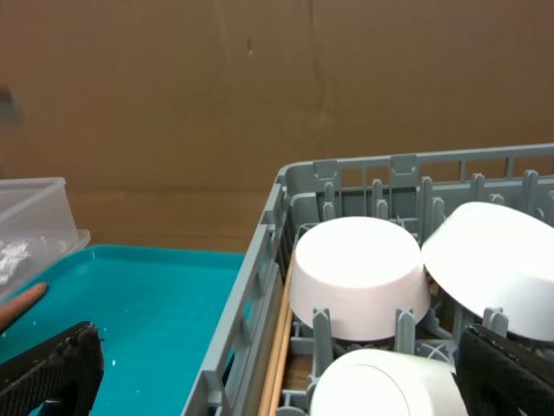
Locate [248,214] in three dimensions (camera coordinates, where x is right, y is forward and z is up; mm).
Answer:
(-44, 588, -10)

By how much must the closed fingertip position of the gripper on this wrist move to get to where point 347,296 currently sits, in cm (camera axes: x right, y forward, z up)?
(4.9, 16.3, -2.6)

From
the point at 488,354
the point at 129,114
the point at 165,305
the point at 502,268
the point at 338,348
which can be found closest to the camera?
the point at 488,354

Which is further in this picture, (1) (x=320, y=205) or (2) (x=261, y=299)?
(1) (x=320, y=205)

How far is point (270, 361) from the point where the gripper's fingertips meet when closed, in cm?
20.3

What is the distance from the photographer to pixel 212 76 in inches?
23.79

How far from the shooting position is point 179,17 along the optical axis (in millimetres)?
578

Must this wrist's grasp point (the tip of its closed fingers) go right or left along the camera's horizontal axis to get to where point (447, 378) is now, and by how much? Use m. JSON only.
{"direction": "right", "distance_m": 0.076}

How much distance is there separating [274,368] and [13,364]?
232 mm

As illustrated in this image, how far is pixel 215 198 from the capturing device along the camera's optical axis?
0.665 meters

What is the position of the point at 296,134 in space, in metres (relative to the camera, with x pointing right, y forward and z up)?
(0.031, 0.604, 0.118)

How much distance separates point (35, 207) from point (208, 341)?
302 millimetres

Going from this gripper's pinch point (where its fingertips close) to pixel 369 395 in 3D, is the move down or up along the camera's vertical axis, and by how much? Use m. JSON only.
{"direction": "down", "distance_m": 0.042}

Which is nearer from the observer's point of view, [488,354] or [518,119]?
[488,354]

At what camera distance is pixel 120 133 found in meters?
0.711

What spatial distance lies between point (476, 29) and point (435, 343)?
1.317 feet

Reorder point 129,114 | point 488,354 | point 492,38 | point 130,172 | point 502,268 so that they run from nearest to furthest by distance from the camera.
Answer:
1. point 488,354
2. point 502,268
3. point 492,38
4. point 129,114
5. point 130,172

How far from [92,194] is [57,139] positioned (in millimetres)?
137

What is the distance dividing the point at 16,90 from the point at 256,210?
564mm

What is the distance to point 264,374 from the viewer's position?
267mm

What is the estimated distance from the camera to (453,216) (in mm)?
297

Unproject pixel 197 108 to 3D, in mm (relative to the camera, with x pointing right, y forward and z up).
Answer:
(-135, 637, 170)

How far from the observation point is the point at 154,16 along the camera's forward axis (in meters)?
0.590

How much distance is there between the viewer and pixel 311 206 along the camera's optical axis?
1.559 ft

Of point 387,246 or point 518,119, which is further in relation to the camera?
point 518,119

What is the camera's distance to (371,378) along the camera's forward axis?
0.157 meters

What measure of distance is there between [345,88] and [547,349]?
0.410 metres
